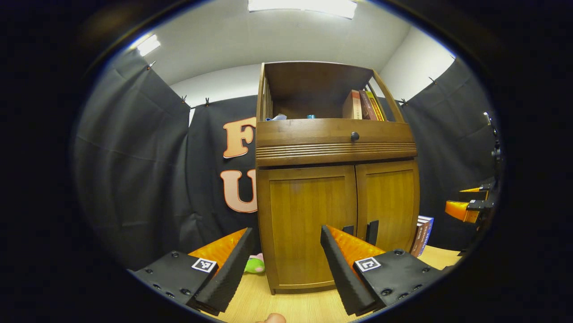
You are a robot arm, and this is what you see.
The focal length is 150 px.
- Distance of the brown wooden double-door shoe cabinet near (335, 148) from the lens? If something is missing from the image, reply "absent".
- Approx. 377 mm
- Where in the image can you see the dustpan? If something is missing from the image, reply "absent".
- absent
